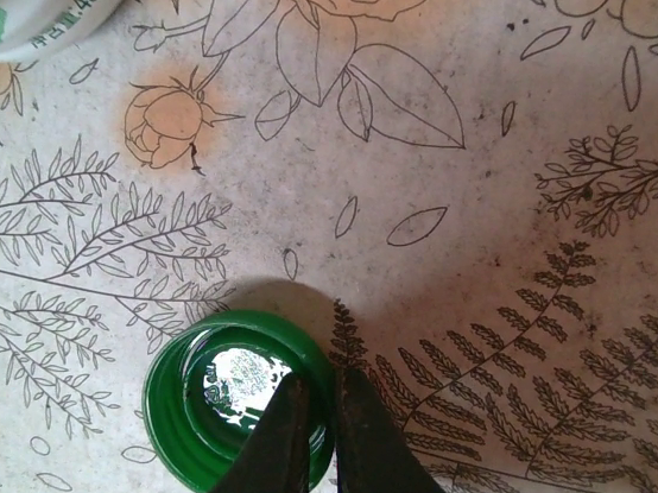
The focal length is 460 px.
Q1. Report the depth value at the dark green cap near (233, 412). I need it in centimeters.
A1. around 10.5 cm

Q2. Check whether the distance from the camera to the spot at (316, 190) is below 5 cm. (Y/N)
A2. N

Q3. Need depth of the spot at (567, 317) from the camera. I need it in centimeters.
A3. around 8.6 cm

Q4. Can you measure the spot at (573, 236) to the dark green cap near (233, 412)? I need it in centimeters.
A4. around 7.9 cm

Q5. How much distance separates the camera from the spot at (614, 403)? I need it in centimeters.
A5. around 8.7 cm

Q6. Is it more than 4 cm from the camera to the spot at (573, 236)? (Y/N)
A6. Y

